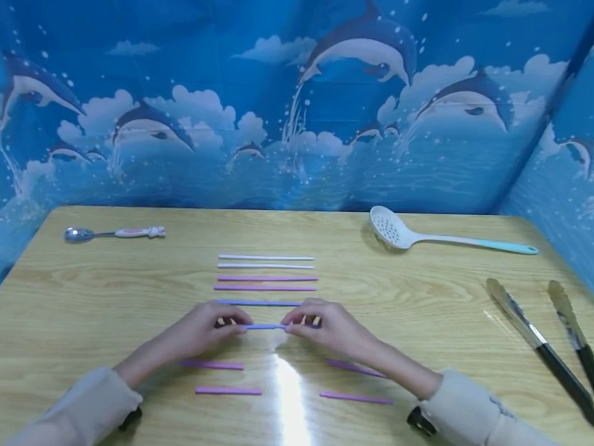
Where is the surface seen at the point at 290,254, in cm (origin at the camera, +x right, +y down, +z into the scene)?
(-1.3, 6.3, 62.9)

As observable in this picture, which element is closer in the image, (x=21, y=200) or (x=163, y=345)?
(x=163, y=345)

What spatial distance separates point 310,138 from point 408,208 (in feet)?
1.036

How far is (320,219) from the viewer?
719 mm

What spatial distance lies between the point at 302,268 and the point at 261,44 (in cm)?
40.7

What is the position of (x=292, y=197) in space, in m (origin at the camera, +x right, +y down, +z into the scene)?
(-0.010, -0.059, 0.702)

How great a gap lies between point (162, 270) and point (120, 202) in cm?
23.7

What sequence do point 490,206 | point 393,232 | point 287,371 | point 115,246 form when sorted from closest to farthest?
point 287,371
point 115,246
point 393,232
point 490,206

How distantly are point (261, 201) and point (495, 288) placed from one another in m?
0.447

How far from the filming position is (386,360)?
1.362 ft

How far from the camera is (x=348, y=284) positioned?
603 mm

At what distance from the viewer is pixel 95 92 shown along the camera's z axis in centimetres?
52.3

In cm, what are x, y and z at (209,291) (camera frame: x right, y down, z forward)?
(-14.8, 12.8, 55.6)

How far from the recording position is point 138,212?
2.169ft

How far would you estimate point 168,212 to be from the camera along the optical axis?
0.676 meters

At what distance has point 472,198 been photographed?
2.564 feet

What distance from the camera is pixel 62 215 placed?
0.624m

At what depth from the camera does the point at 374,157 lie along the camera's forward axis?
0.689 metres

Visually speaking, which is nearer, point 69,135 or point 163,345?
point 163,345

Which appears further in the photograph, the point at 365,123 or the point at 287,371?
the point at 365,123

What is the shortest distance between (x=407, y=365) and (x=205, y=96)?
52.0 centimetres

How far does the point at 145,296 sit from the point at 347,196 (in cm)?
45.0

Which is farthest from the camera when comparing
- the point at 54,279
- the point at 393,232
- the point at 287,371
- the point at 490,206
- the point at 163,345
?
the point at 490,206
